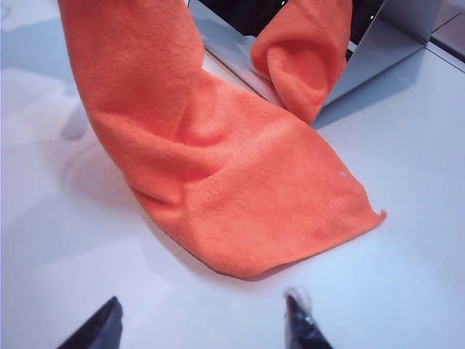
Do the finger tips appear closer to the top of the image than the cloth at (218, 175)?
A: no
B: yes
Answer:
A: no
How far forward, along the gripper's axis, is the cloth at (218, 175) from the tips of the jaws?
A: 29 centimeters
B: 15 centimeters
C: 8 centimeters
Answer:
B: 15 centimeters
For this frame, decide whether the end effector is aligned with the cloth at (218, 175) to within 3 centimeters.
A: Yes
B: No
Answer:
B: No
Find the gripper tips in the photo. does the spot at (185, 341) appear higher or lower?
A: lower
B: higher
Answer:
A: lower
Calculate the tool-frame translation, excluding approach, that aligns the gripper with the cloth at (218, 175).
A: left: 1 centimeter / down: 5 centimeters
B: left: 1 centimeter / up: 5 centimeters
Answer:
A: left: 1 centimeter / down: 5 centimeters
